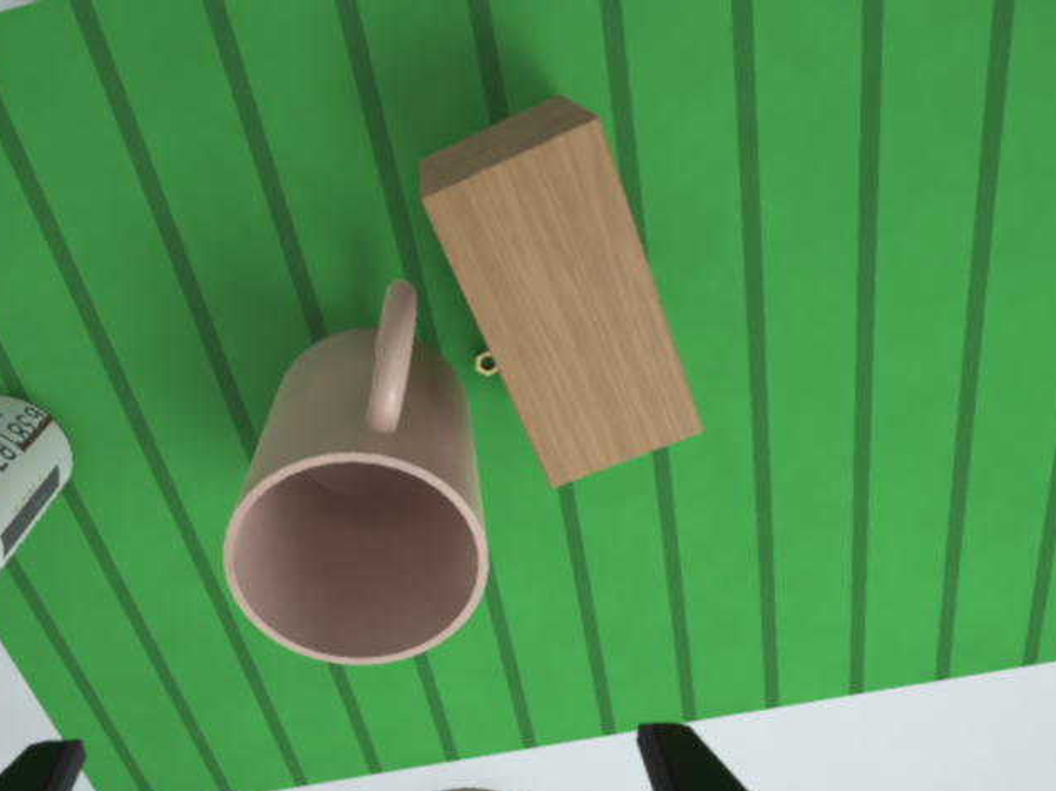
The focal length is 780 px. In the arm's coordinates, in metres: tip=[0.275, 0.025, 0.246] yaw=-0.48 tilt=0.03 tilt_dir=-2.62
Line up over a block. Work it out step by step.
Block: at (561, 288)
Spot straight below the gripper: (392, 345)
Gap right in the picture ≈ 0.055 m
Gap up in the picture ≈ 0.044 m
Picture right, in the arm's axes = (cos(yaw), sin(yaw)) = (cos(-0.48), sin(-0.48)) = (0.887, -0.462)
Picture up, in the arm's axes = (-sin(yaw), cos(yaw)) = (0.462, 0.887)
Move = gap right * picture right + gap up * picture up = 0.055 * (0.887, -0.462) + 0.044 * (0.462, 0.887) = (0.069, 0.014) m
New position = tip + move = (0.275, 0.025) + (0.069, 0.014) = (0.344, 0.039) m
Distance to move = sqrt(0.069^2 + 0.014^2) = 0.070 m
Lined up already (within 0.02 m)? 0.070 >= 0.02, so no
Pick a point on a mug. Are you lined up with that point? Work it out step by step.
Mug: at (362, 524)
Spot straight below the gripper: (392, 345)
Gap right in the picture ≈ -0.015 m
Gap up in the picture ≈ -0.073 m
Picture right, in the arm's axes = (cos(yaw), sin(yaw)) = (cos(-0.48), sin(-0.48)) = (0.887, -0.462)
Picture up, in the arm's axes = (-sin(yaw), cos(yaw)) = (0.462, 0.887)
Move = gap right * picture right + gap up * picture up = -0.015 * (0.887, -0.462) + (-0.073) * (0.462, 0.887) = (-0.047, -0.058) m
New position = tip + move = (0.275, 0.025) + (-0.047, -0.058) = (0.228, -0.033) m
Distance to move = sqrt((-0.047)^2 + (-0.058)^2) = 0.075 m
Lined up (within 0.02 m)? 0.075 >= 0.02, so no
